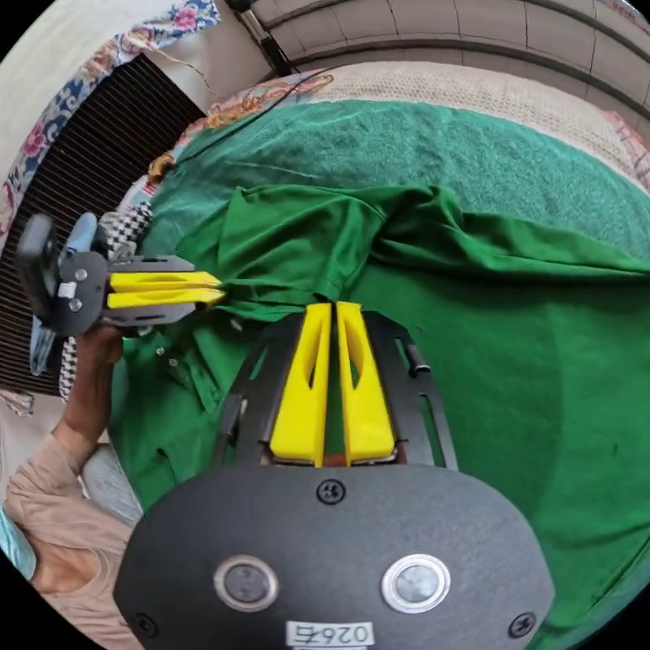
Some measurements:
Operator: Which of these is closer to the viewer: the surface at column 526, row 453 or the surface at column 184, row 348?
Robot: the surface at column 526, row 453
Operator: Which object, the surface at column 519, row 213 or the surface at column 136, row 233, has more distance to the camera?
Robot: the surface at column 136, row 233
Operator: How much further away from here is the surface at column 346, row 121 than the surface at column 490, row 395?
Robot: around 14.6 cm
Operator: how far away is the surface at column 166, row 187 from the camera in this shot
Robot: around 66.9 cm
